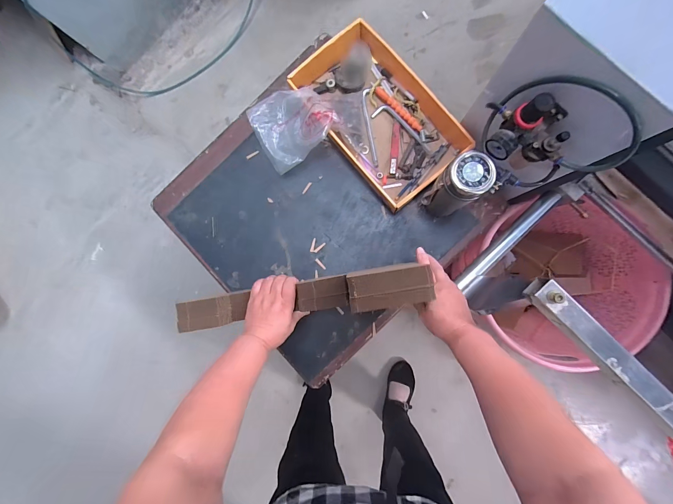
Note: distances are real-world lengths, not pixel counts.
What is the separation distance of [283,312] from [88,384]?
1327 millimetres

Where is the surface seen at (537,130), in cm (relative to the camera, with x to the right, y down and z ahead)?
(29.8, -18.0, 43.8)

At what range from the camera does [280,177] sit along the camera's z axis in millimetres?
673

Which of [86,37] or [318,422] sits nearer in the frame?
[318,422]

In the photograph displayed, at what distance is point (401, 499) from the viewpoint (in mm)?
515

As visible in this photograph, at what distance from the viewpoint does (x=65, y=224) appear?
1.292 metres

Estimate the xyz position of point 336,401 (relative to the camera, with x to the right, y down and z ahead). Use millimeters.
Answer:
(-1, 552, 1090)

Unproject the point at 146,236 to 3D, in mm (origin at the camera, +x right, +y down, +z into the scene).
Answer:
(-773, -63, 1199)

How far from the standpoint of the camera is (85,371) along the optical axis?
4.101 ft

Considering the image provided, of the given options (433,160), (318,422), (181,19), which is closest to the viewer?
(433,160)

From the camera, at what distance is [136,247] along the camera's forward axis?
1.208 metres

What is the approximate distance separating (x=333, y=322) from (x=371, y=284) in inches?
10.86

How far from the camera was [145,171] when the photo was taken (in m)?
1.217

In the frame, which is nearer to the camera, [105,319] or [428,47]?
[428,47]

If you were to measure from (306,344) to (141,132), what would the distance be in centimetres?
116.8

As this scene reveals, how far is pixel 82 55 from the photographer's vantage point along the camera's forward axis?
43.47 inches

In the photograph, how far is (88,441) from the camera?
4.162ft

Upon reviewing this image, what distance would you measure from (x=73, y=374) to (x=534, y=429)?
1.694m

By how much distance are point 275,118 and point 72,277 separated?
1.274m

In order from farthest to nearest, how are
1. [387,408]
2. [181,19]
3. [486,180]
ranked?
[181,19]
[387,408]
[486,180]

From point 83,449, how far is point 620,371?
6.114 feet

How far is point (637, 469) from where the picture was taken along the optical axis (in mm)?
907

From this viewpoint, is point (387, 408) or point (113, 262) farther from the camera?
point (113, 262)
